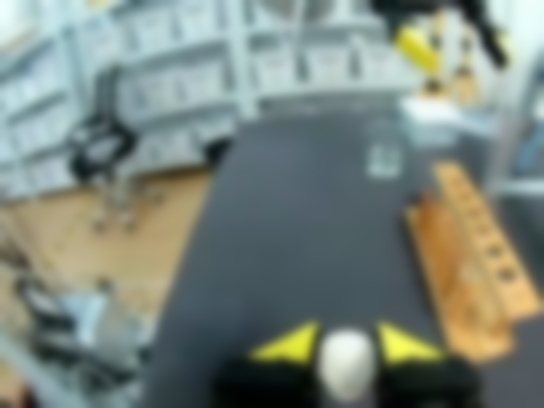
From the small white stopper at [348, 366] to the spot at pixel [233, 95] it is 2046 mm.
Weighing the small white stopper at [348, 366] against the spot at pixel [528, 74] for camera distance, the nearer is the small white stopper at [348, 366].
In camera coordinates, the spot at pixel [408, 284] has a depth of 331 mm.
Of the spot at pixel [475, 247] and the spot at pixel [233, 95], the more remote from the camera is the spot at pixel [233, 95].
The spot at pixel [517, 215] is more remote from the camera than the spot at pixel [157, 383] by 84 mm.
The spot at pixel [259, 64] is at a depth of 1813 mm.
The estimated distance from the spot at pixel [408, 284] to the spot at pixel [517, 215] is 228 mm.
